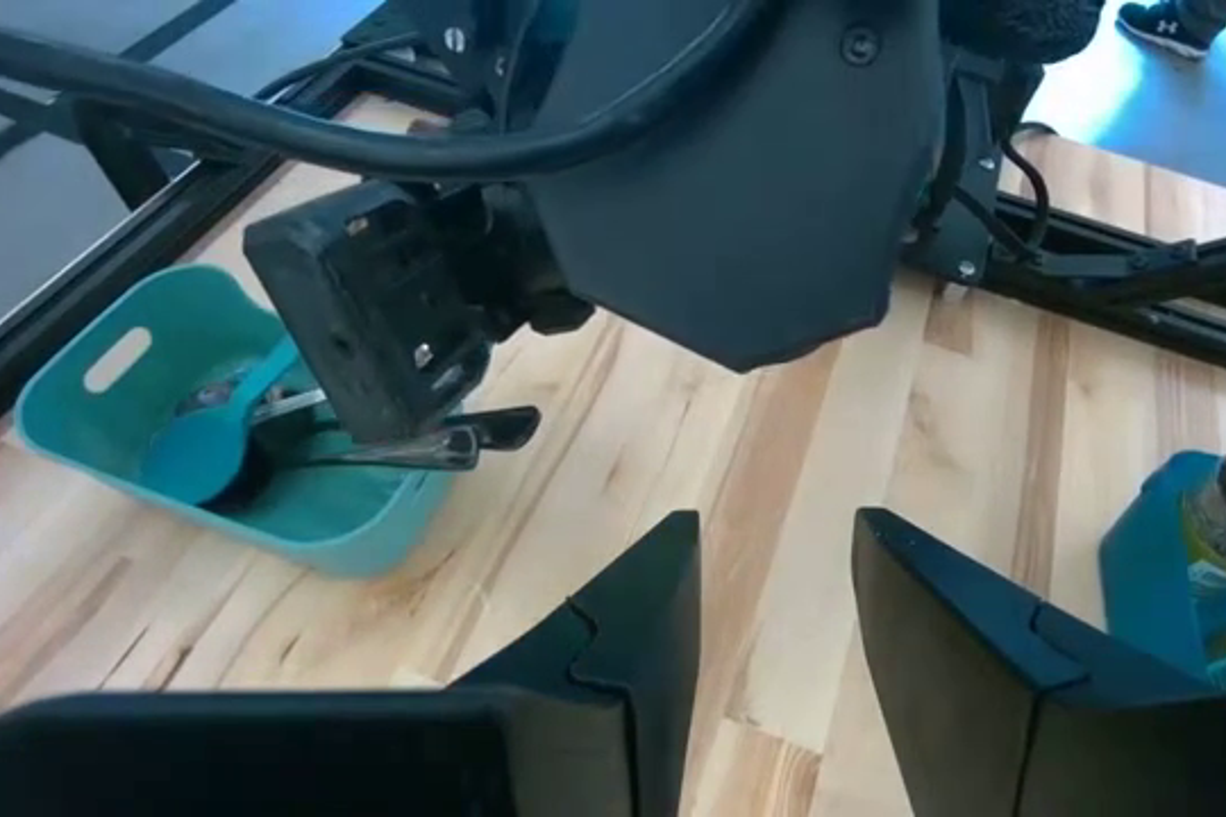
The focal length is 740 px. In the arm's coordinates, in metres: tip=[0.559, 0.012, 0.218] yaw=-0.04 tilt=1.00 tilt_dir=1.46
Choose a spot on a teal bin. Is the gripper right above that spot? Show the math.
Teal bin: pixel (126, 432)
Going straight down, the gripper lands at: (691, 804)
Error right in the image: about -0.255 m
Error up in the image: about 0.137 m
Image right, in the arm's axes = (cos(yaw), sin(yaw)) = (cos(-0.04), sin(-0.04)) = (0.999, -0.040)
Image up, in the arm's axes = (-sin(yaw), cos(yaw)) = (0.040, 0.999)
Move = error right * image right + error up * image up = -0.255 * (0.999, -0.040) + 0.137 * (0.040, 0.999) = (-0.249, 0.147) m
Goal = tip + move = (0.559, 0.012) + (-0.249, 0.147) = (0.310, 0.159) m
Distance to move = sqrt((-0.249)^2 + 0.147^2) = 0.289 m
Lined up (within 0.02 m)? 0.289 >= 0.02, so no
